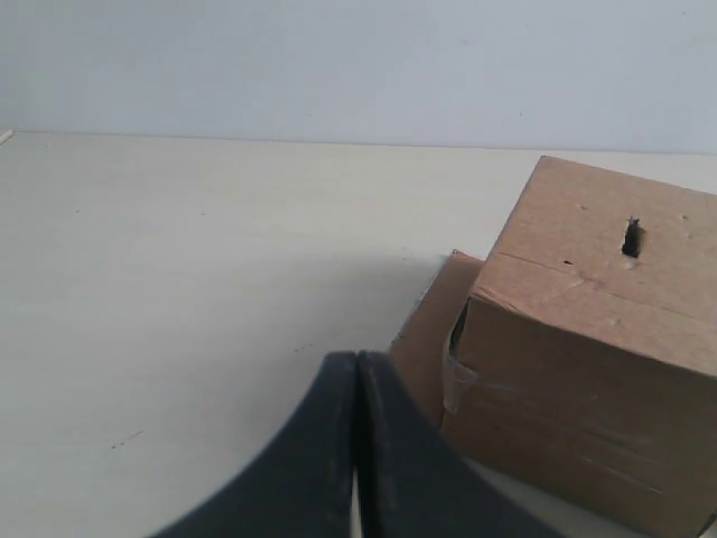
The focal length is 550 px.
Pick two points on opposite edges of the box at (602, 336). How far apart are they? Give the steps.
Actual size ≈ 21.2 cm
Edges: (564, 498), (641, 179)
Size in the image = sqrt((641 - 564)^2 + (498 - 179)^2) = 328 px
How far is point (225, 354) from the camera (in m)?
0.375
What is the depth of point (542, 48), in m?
0.621
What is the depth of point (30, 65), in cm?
62.1
